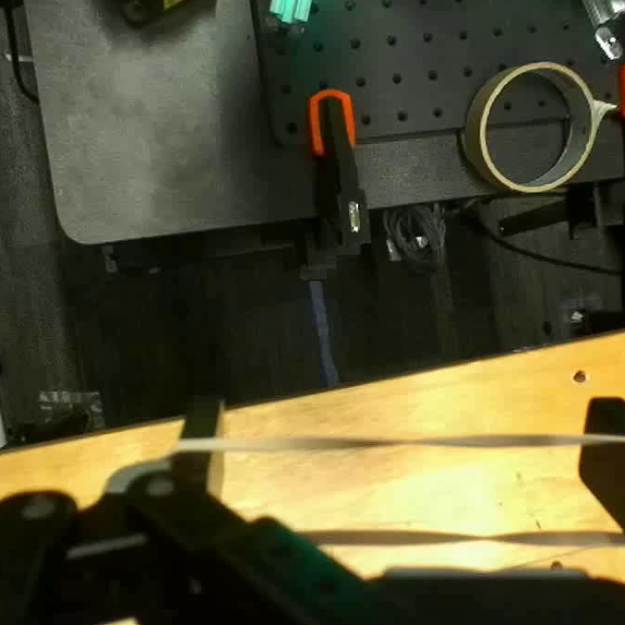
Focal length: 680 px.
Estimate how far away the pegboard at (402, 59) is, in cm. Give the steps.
Physical size ≈ 26.0 cm
Edges: (261, 70), (597, 45)
Size in pixels = √((597 − 261)² + (70 − 45)²) = 337 px
Depth = focal length × physical size / size in pixels = 680 × 26.0 / 337 = 52.5 cm
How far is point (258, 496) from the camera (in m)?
0.443
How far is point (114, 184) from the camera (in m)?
0.483
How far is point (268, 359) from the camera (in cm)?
125.3
